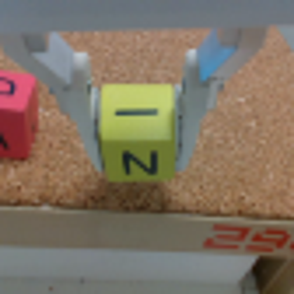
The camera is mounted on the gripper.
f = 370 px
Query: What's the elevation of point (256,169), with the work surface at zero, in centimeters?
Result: 0.0 cm.
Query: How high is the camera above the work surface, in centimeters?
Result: 16.3 cm.
